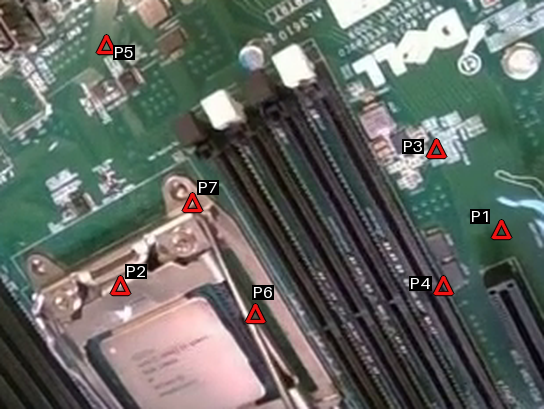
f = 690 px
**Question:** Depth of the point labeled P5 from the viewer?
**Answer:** ~18.4cm.

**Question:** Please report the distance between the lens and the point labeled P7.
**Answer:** ~19.4cm.

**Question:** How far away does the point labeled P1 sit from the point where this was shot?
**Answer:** ~18.1cm.

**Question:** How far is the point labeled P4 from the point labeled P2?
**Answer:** ~9.2cm.

